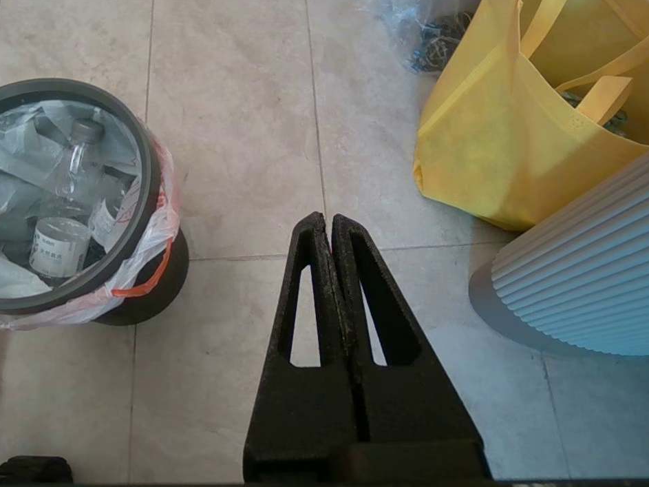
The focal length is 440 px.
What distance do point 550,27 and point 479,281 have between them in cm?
33.6

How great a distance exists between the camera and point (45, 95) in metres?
0.475

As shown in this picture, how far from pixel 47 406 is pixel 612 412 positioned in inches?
32.21

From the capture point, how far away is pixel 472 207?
683mm

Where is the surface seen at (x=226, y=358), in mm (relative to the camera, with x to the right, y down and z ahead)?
(-146, 170, 646)

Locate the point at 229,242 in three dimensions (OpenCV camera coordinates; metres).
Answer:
(-0.153, -0.001, 0.707)

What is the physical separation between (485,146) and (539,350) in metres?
0.329

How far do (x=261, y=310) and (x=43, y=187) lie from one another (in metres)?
0.337

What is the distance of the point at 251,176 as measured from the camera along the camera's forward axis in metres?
0.746

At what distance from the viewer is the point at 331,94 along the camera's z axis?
32.04 inches

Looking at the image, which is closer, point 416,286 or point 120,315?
point 120,315

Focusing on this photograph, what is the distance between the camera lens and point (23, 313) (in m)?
0.385

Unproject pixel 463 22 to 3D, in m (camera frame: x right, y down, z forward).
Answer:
(0.240, -0.383, 0.789)

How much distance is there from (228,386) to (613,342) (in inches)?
19.47

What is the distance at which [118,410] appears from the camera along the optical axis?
608 mm

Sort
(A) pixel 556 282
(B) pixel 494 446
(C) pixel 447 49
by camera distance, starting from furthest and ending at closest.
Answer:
1. (C) pixel 447 49
2. (B) pixel 494 446
3. (A) pixel 556 282

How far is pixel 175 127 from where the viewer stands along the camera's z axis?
0.765 meters

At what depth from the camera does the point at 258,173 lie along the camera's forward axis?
2.458 feet

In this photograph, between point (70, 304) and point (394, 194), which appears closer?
point (70, 304)

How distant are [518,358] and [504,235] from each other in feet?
0.643

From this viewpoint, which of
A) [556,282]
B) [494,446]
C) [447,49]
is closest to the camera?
[556,282]

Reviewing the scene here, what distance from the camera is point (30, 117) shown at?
0.482 meters

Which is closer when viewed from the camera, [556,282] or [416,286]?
[556,282]
